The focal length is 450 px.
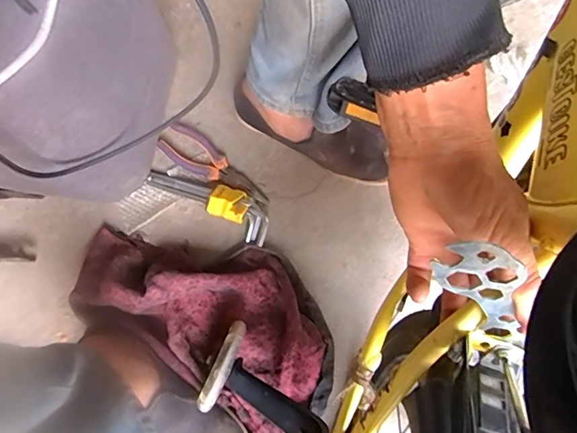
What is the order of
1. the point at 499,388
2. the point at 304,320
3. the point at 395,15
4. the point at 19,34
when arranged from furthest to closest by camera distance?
the point at 304,320
the point at 19,34
the point at 499,388
the point at 395,15

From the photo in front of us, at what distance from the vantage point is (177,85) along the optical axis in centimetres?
71.5

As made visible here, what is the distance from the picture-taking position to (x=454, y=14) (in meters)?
0.23

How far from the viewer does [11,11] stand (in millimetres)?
368

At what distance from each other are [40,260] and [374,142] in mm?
510

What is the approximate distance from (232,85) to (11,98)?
14.95 inches

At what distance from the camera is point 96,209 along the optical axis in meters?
0.67

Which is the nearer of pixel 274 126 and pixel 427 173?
pixel 427 173

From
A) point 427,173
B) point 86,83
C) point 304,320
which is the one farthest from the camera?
point 304,320

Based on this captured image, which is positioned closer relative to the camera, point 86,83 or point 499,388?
point 499,388

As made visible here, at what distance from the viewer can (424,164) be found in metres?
0.26

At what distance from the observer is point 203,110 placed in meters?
0.69

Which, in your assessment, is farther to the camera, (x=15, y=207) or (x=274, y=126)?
(x=15, y=207)

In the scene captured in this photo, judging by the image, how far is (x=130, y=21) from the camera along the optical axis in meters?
0.51

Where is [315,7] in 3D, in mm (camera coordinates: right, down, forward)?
(23, -183, 393)

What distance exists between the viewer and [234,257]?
0.62 metres

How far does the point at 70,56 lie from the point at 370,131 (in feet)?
1.31

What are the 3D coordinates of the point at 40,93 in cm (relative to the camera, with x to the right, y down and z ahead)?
(-21.4, -10.7, 38.9)

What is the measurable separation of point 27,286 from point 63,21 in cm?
41.3

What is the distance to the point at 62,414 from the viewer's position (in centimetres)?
37.7

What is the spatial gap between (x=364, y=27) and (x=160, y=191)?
0.47m

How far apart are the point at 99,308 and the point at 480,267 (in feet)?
1.66

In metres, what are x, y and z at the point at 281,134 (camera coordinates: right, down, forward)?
(-0.010, -0.113, 0.624)
